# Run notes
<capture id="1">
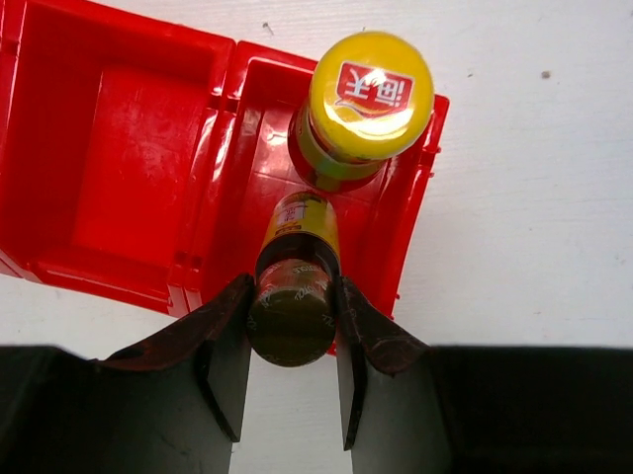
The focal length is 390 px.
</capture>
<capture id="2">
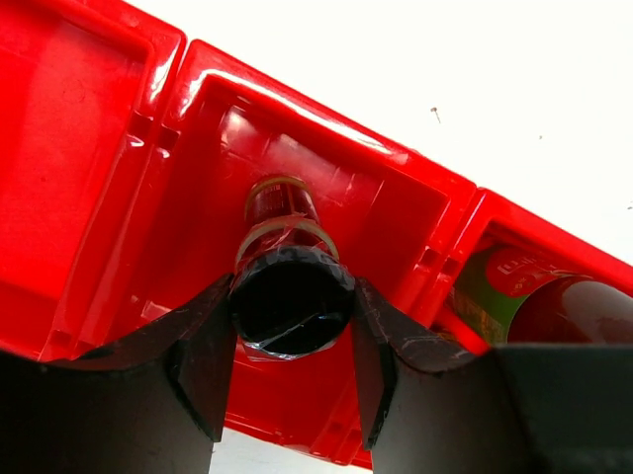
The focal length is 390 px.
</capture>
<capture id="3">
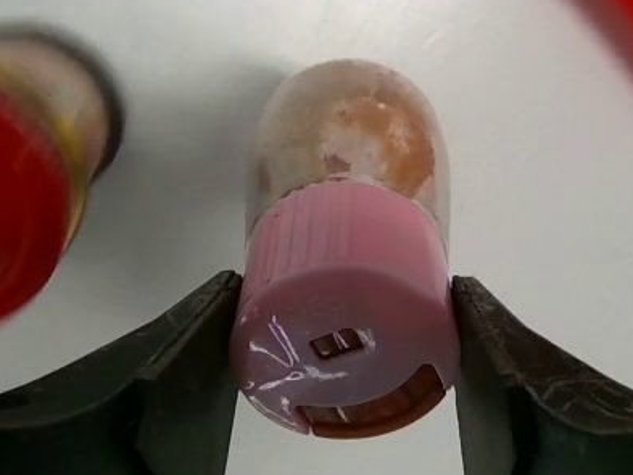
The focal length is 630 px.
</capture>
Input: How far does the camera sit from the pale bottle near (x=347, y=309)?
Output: Its depth is about 4.7 inches.
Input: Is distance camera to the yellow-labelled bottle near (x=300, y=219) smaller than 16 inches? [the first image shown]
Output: Yes.
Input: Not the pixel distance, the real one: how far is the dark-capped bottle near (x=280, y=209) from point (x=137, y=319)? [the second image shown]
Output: Around 4.1 inches, point to point.
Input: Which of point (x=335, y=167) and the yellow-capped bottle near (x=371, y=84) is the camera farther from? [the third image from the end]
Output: Point (x=335, y=167) is the farther one.
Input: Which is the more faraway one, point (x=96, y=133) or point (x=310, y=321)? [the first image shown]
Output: Point (x=96, y=133), I'd say.
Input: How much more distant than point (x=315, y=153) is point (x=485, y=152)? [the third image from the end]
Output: It's 5.8 inches farther away.
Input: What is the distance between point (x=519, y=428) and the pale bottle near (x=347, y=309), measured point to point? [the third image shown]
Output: My estimate is 1.7 inches.
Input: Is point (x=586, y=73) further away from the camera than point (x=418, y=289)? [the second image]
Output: Yes.
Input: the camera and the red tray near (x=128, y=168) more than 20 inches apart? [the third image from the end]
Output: No.
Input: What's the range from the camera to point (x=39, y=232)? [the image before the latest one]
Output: The depth is 8.3 inches.
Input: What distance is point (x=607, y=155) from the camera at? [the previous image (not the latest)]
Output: It's roughly 9.5 inches from the lens.
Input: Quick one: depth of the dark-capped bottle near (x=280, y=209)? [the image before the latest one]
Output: 6.8 inches from the camera.
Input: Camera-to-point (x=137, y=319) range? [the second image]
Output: Close to 8.2 inches.
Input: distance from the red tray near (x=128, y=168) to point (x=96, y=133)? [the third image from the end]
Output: They're about 1.3 inches apart.
